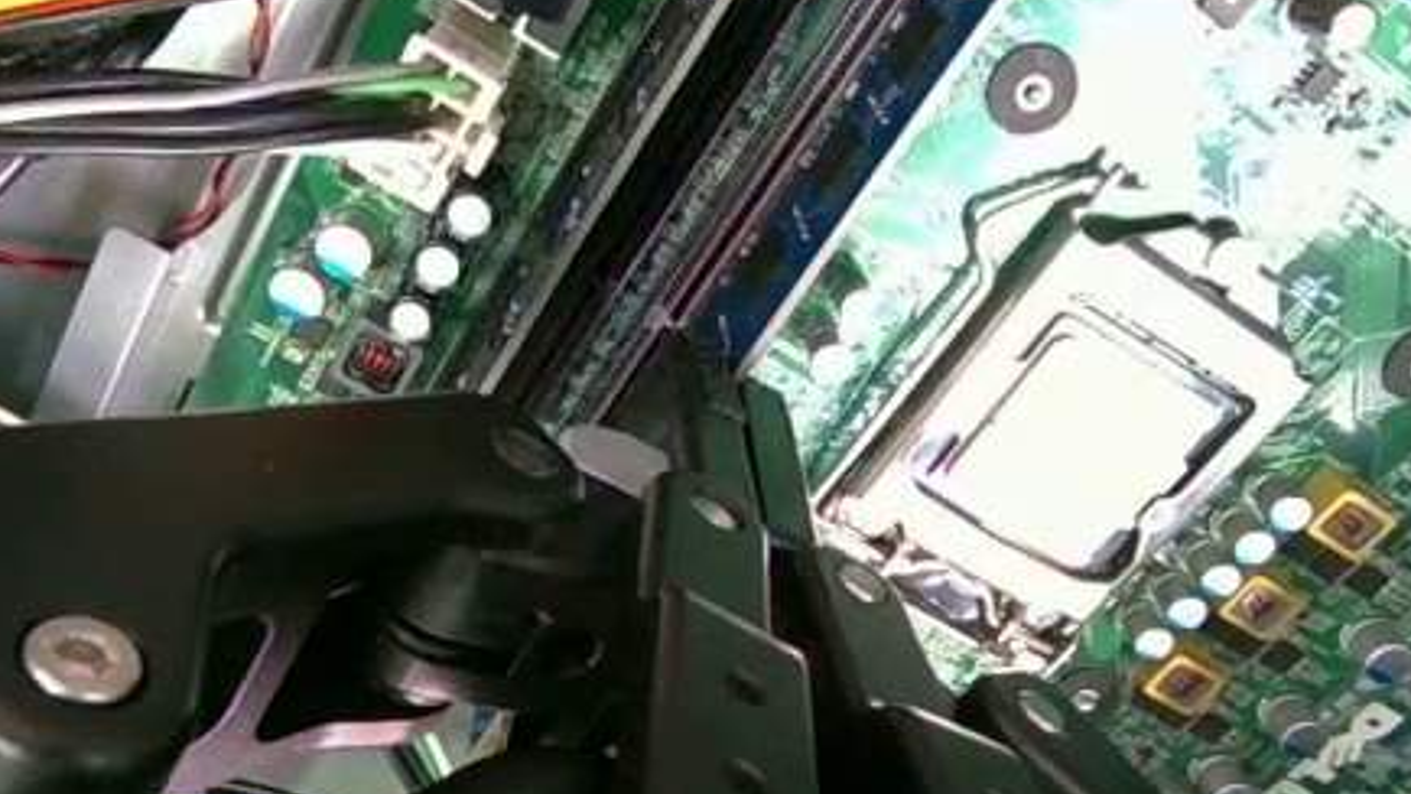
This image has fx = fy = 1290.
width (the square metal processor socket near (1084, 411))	5.5 centimetres
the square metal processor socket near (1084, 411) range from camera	19.1 centimetres
